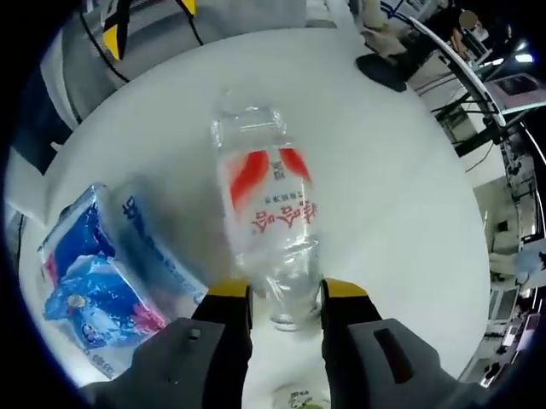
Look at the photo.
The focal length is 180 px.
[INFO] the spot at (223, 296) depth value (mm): 78
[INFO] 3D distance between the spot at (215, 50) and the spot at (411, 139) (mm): 302
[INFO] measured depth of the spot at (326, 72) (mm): 195
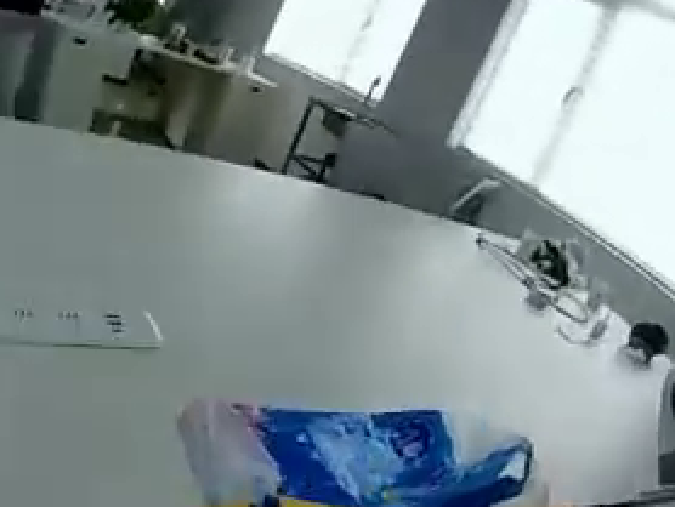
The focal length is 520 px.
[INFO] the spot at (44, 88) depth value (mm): 948
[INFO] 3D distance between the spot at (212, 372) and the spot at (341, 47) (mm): 3558
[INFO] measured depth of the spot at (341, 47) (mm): 3584
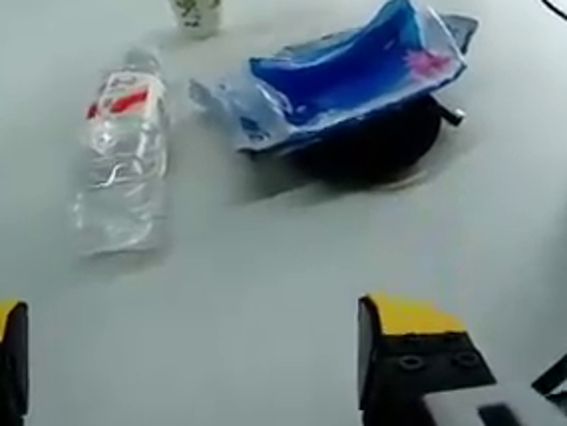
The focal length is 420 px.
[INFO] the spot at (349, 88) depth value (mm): 257
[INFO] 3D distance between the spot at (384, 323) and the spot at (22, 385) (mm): 94
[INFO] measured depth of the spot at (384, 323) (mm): 107
